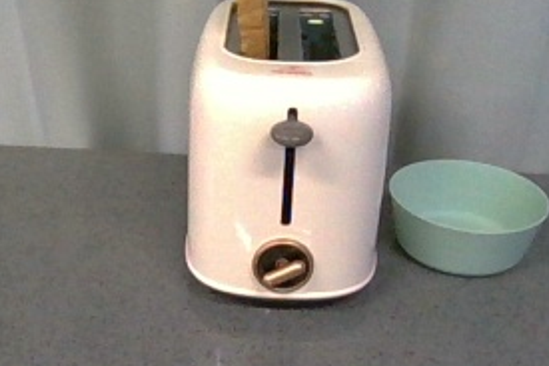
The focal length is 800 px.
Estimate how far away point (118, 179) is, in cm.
74.1
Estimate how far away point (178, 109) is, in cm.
75.4
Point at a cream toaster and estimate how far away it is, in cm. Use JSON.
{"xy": [288, 131], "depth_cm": 45.6}
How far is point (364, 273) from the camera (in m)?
0.548
